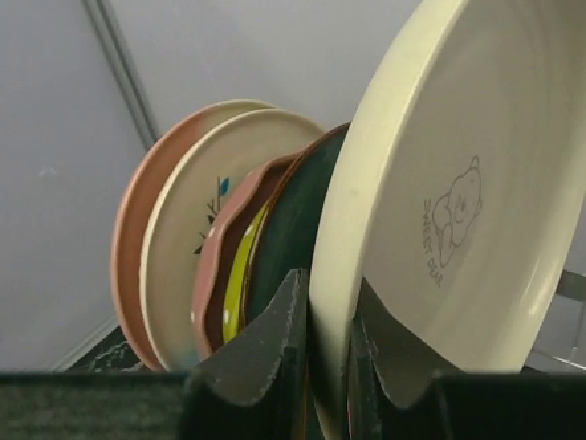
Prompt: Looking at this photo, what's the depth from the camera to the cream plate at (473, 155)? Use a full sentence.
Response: The cream plate at (473, 155) lies at roughly 199 millimeters from the camera.

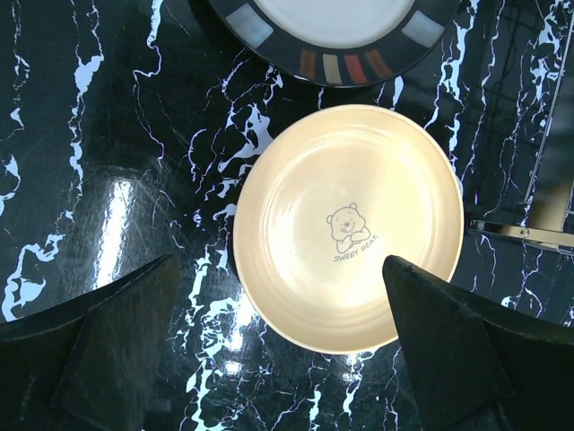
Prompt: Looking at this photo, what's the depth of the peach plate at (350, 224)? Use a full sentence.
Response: The peach plate at (350, 224) lies at roughly 299 millimeters from the camera.

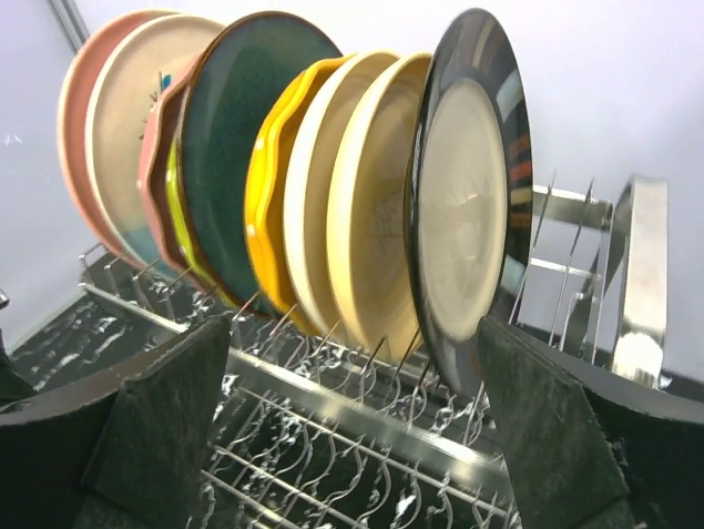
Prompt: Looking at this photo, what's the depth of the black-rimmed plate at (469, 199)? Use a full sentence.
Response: The black-rimmed plate at (469, 199) lies at roughly 276 millimeters from the camera.

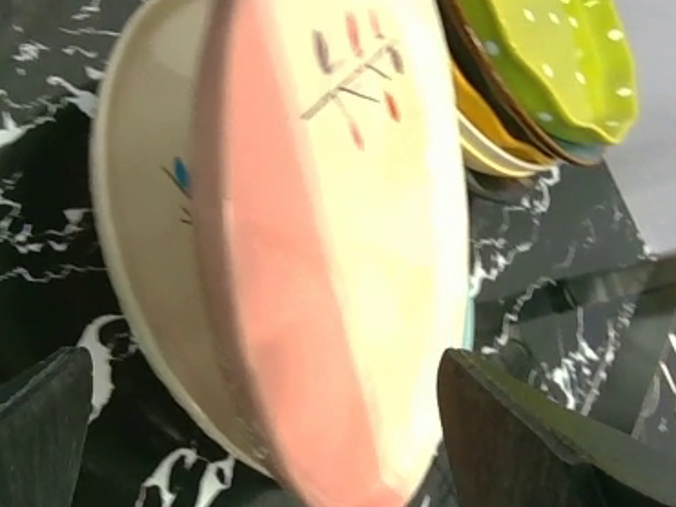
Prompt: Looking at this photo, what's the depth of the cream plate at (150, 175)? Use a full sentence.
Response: The cream plate at (150, 175) lies at roughly 232 millimeters from the camera.

